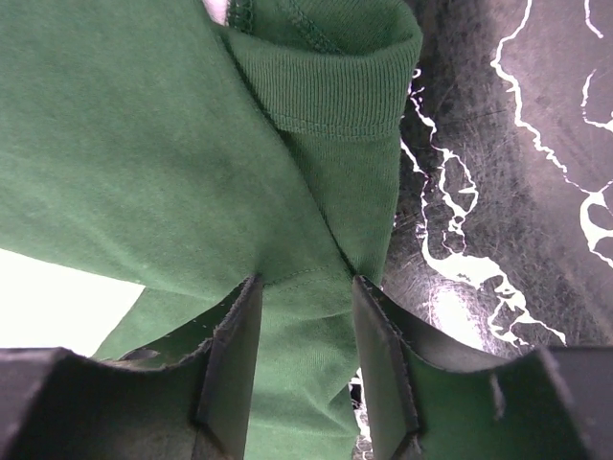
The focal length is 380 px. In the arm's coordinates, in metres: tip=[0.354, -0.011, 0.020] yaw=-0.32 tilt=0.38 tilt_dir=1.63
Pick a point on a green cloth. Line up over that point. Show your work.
Green cloth: pixel (186, 155)
Spot straight below the gripper: (305, 282)
Offset right in the picture ≈ -0.039 m
Offset up in the picture ≈ 0.052 m
Picture right, in the arm's axes = (cos(yaw), sin(yaw)) = (cos(-0.32), sin(-0.32)) = (0.949, -0.315)
Picture up, in the arm's axes = (-sin(yaw), cos(yaw)) = (0.315, 0.949)
Move = offset right · picture right + offset up · picture up = -0.039 · (0.949, -0.315) + 0.052 · (0.315, 0.949) = (-0.021, 0.062) m
New position = tip + move = (0.354, -0.011) + (-0.021, 0.062) = (0.333, 0.051) m
Distance to move = √((-0.021)² + 0.062²) = 0.065 m
Lined up before the move (within 0.02 m)? 0.065 ≥ 0.02, so no
